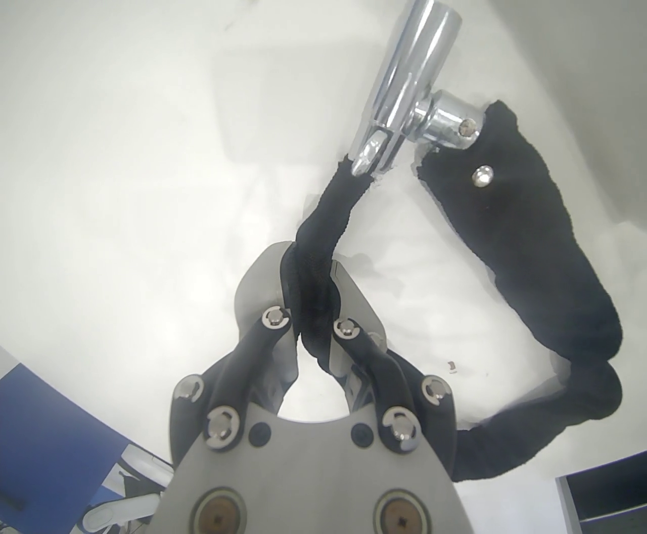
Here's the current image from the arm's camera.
sensor-to-lock cylinder located at <411, 71> distance: 6.8 cm
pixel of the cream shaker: not visible
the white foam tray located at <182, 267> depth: not visible
